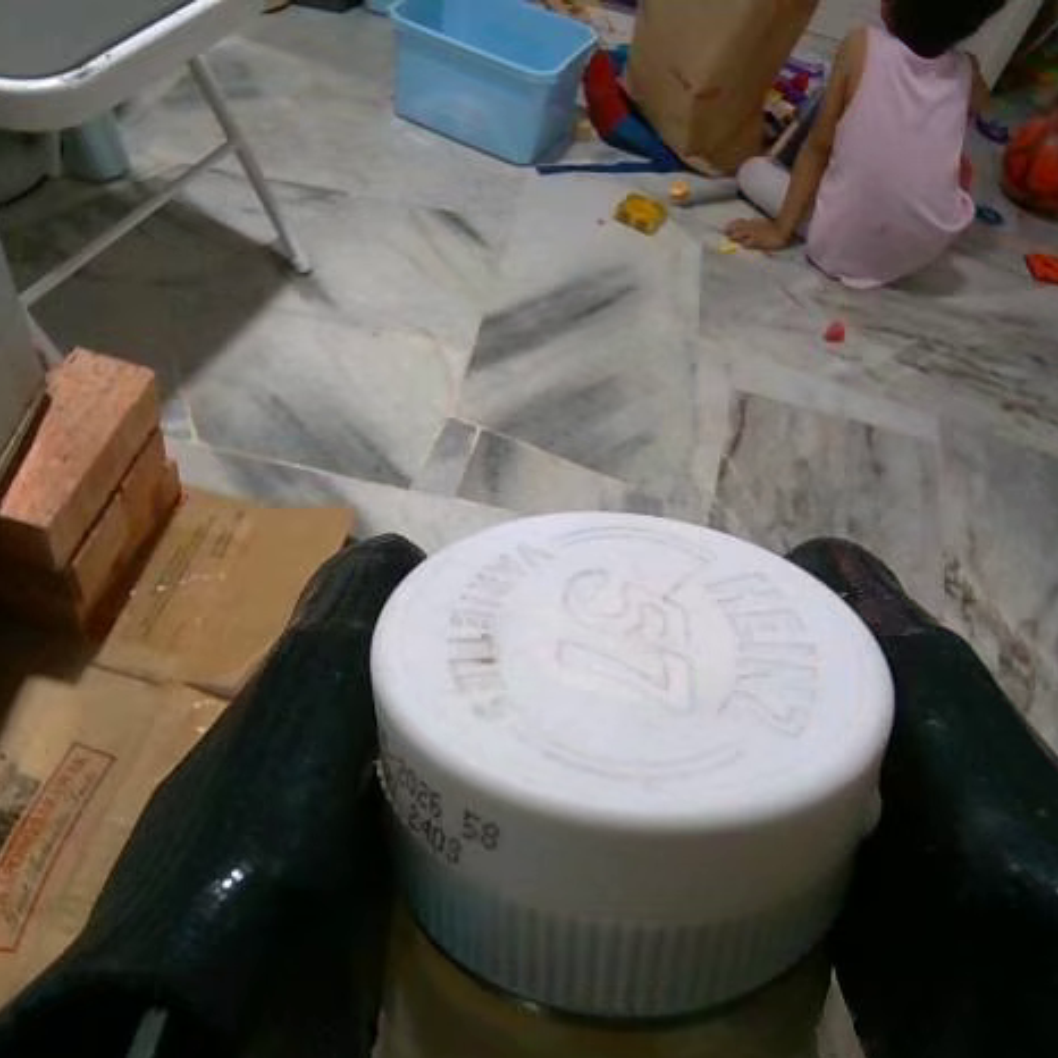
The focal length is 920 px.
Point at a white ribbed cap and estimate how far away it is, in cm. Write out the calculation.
Position in the image: (636, 714)
Opposite edges: (384, 765), (877, 765)
Span in pixels = 877 - 384 = 493 px
Real span ≈ 3.2 cm
Distance = focal length × real span / span in pixels = 920 × 3.2 / 493 = 6.0 cm
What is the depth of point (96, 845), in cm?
77.3
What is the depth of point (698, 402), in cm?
123.3
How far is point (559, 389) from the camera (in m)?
1.201
